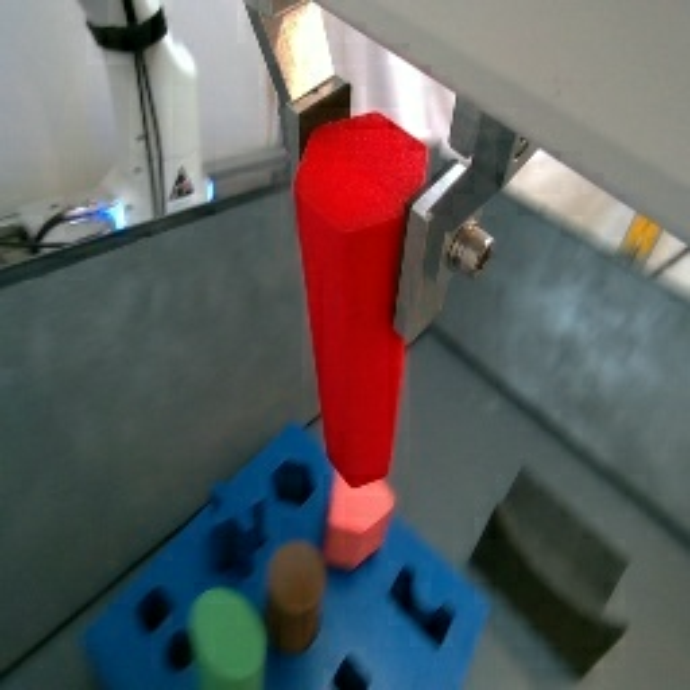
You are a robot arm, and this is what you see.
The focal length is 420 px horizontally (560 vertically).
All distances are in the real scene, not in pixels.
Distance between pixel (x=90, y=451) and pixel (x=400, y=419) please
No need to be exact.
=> 349 millimetres
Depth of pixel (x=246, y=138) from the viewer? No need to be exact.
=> 1070 millimetres
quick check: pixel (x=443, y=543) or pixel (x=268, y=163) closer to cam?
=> pixel (x=443, y=543)
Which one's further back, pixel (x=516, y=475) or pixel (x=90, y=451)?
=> pixel (x=516, y=475)
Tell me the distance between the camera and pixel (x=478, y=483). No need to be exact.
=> 503 millimetres
